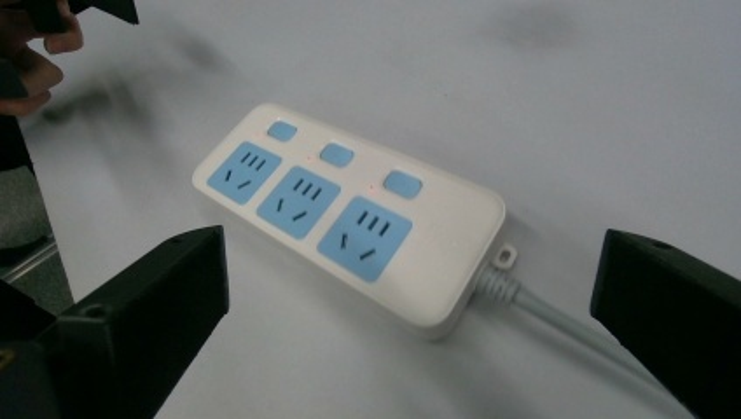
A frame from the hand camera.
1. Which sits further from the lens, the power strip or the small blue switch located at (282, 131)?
The small blue switch
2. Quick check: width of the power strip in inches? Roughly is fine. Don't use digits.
Three inches
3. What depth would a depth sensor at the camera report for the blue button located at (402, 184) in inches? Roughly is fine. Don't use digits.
Seven inches
